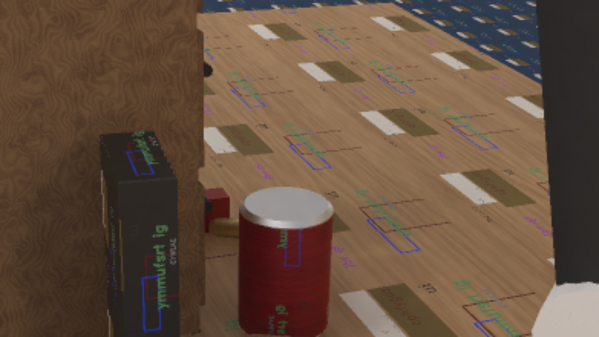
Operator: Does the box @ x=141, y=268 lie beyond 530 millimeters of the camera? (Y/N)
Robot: Y.
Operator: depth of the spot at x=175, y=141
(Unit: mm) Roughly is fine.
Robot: The depth is 813 millimeters.
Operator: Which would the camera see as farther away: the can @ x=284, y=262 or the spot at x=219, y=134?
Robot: The spot at x=219, y=134 lies farther out.
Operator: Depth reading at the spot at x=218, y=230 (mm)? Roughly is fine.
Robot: Its depth is about 1036 millimeters.
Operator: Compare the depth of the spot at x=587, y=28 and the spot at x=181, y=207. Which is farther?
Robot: The spot at x=181, y=207, it's more distant.
